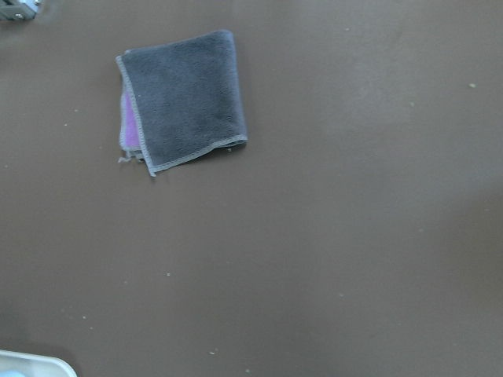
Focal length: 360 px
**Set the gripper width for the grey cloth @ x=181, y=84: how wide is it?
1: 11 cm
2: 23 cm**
1

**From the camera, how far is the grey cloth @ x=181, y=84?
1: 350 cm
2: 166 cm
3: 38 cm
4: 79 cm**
3

